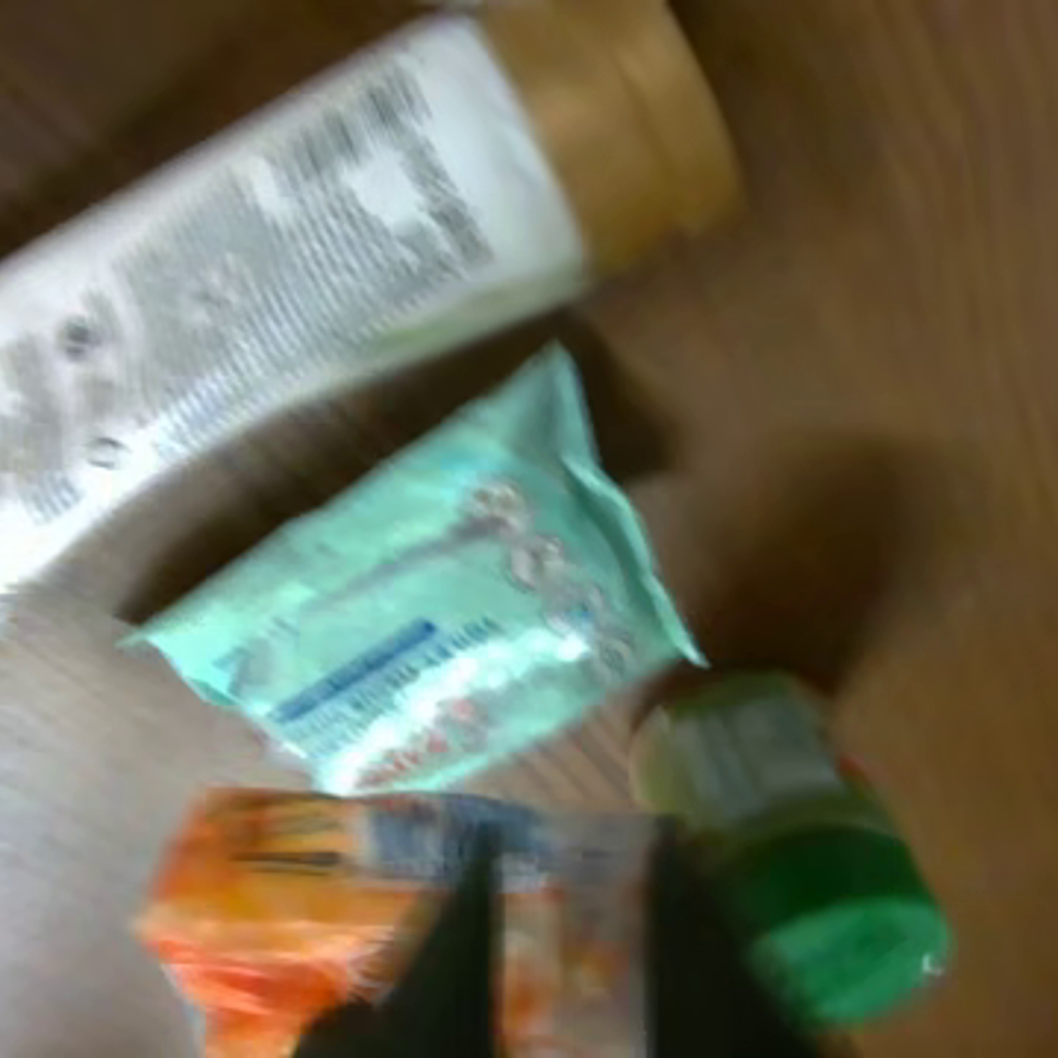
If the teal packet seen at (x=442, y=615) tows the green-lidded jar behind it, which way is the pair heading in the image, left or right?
left
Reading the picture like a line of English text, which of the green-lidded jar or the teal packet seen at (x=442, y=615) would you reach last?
the green-lidded jar
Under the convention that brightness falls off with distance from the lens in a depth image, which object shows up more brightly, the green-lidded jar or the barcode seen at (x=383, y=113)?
the barcode
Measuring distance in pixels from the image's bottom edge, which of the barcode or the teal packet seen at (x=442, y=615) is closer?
the teal packet
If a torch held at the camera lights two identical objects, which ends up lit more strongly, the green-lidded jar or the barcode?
the barcode
